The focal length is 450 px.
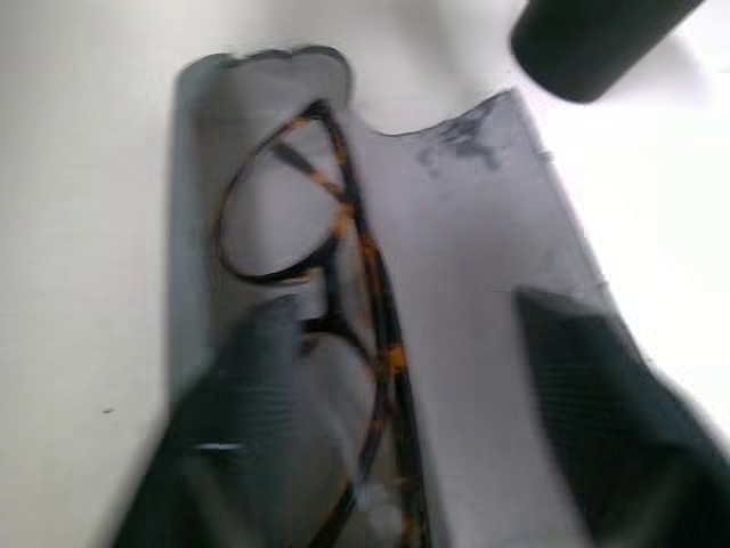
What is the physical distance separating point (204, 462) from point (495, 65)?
0.212 meters

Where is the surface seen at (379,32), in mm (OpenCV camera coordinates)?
(8, -107, 198)

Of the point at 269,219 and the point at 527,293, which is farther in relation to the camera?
the point at 269,219

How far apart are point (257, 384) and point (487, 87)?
0.180 m

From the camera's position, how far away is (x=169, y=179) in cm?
13.7

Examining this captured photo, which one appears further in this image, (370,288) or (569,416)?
(370,288)

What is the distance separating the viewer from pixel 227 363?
73 millimetres

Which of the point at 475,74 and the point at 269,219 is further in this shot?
the point at 475,74

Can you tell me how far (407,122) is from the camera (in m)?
0.177

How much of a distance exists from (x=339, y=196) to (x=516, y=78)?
0.123 metres

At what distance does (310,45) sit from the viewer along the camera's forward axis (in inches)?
7.09

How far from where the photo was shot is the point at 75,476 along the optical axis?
10.2 cm

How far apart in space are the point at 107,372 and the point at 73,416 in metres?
0.012

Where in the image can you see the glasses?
(332, 308)

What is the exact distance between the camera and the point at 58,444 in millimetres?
105

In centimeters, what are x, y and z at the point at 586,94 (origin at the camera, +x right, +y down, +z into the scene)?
(11.0, -8.7, 21.6)

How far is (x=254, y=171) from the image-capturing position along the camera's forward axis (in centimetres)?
14.4

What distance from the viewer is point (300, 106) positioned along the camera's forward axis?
0.160m
